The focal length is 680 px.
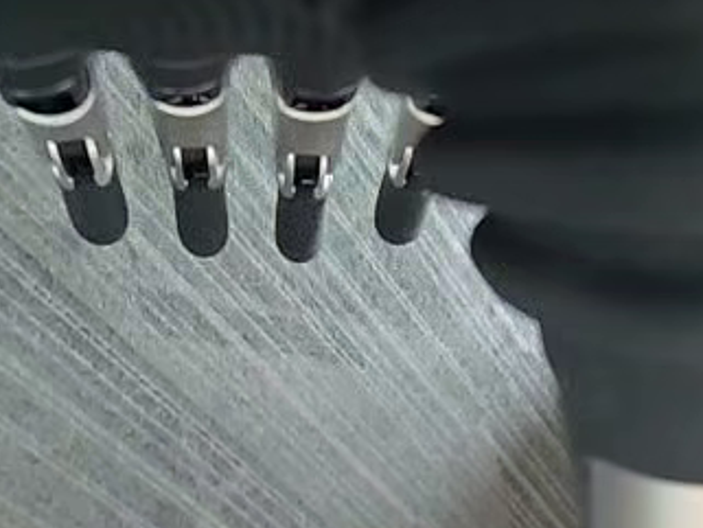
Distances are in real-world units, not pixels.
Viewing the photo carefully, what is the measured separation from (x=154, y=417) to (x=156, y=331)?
86mm

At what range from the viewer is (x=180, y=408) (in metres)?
0.681

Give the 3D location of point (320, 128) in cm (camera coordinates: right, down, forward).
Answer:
(-0.7, -2.7, 14.7)

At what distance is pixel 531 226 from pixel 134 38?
4.8 centimetres

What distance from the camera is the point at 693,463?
6.2 centimetres

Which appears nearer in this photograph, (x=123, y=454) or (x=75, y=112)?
(x=75, y=112)

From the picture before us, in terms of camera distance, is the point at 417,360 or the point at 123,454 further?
the point at 417,360

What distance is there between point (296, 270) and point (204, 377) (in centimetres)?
16.0

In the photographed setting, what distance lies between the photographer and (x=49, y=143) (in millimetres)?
136

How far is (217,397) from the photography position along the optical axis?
27.80 inches

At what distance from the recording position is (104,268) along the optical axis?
64.2 cm

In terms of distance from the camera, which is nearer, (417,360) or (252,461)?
(252,461)

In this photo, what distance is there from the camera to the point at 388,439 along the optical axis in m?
0.840

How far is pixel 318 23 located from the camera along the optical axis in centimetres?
7.5

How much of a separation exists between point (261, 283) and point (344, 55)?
675 millimetres

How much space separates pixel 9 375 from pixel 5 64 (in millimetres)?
574

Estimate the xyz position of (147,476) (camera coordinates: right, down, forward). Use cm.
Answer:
(-20.7, 21.2, 65.5)

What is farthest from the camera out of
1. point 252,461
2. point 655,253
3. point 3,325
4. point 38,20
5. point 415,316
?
point 415,316

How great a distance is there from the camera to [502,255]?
0.235ft

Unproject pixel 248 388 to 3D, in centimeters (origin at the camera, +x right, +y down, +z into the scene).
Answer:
(-11.3, 13.4, 72.8)

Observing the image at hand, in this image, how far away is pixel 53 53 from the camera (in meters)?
0.084

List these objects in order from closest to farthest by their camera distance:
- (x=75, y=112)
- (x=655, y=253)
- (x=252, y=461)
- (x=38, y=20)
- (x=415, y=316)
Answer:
(x=655, y=253) < (x=38, y=20) < (x=75, y=112) < (x=252, y=461) < (x=415, y=316)
